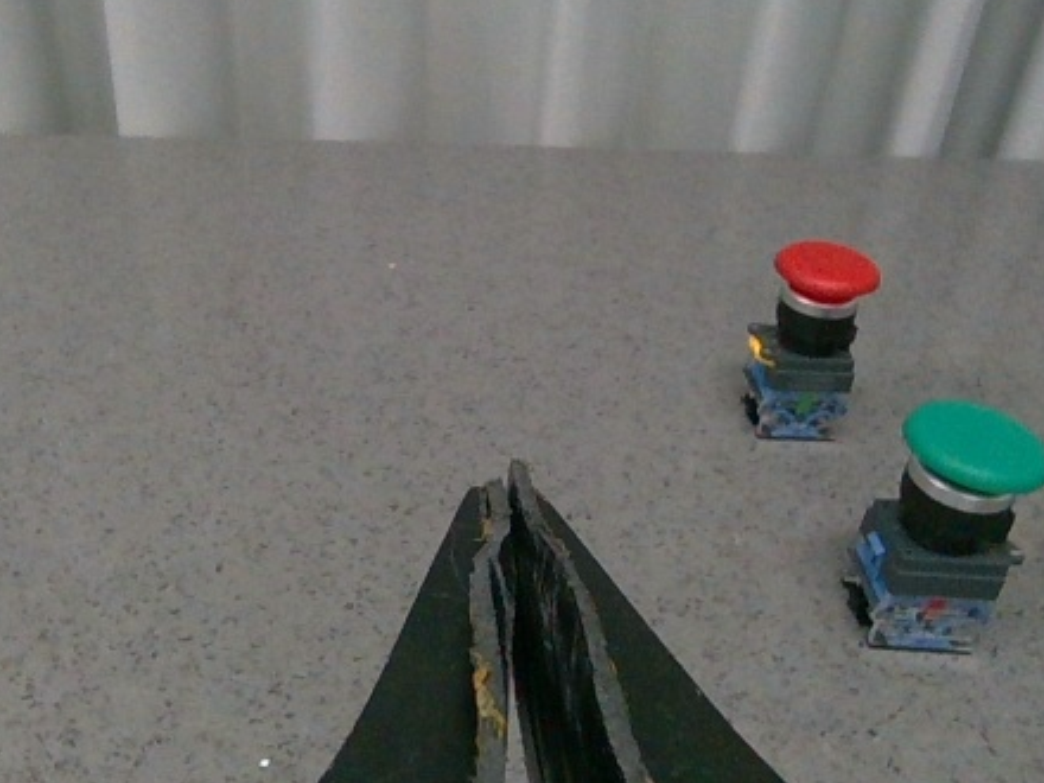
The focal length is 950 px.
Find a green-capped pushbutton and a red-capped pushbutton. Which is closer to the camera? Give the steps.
Green-capped pushbutton: pixel (978, 447), depth: about 26.6 cm
Red-capped pushbutton: pixel (831, 274), depth: about 35.5 cm
Compare the depths: 26.6 < 35.5
Closer to the camera: green-capped pushbutton
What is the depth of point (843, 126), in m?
0.69
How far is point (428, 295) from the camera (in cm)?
49.1
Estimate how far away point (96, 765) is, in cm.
25.9
